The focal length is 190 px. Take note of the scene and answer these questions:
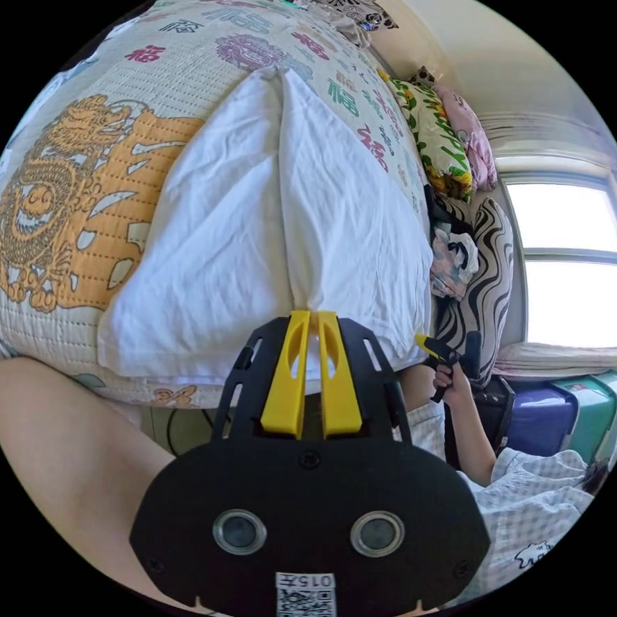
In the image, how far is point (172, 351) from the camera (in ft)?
0.395

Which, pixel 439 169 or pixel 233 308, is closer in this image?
pixel 233 308

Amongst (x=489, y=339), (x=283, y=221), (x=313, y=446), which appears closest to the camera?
(x=313, y=446)

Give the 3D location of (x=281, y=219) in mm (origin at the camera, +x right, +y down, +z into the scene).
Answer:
(-26, -84, 171)

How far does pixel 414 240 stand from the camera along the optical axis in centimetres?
40.6

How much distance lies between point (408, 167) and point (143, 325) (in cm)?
77.2

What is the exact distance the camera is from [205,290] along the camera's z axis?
13.1 centimetres

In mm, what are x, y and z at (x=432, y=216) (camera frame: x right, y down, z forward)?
(511, -382, 653)

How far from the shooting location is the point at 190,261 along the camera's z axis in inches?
4.73

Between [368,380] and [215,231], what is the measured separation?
0.141m

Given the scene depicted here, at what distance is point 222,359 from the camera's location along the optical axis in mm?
143

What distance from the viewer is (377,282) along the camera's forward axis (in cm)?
28.2

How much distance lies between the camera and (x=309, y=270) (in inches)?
7.01

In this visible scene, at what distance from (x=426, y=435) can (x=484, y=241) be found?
88.3cm

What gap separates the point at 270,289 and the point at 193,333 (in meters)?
0.073

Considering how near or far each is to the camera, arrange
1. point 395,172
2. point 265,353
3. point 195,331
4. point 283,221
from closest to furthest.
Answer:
1. point 265,353
2. point 195,331
3. point 283,221
4. point 395,172

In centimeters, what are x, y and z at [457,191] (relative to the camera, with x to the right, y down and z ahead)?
(93.9, -74.2, 86.8)

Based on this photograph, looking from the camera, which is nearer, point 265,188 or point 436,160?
point 265,188

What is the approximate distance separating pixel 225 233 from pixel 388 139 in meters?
0.553

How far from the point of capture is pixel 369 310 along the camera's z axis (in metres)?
0.272

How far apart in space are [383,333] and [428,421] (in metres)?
0.288

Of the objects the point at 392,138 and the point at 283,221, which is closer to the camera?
the point at 283,221

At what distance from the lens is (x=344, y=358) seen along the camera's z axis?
8.6 centimetres
